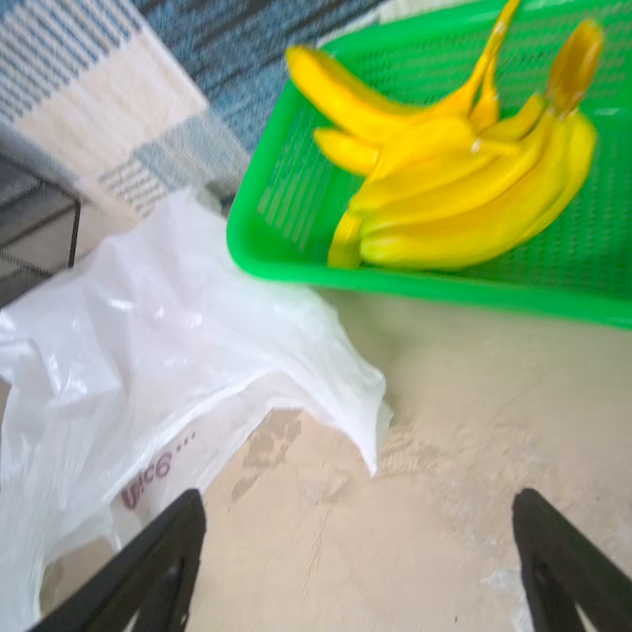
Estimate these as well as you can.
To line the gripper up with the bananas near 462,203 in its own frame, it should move 80 mm to the right and 34 mm up.
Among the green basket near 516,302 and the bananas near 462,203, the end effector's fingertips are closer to the green basket.
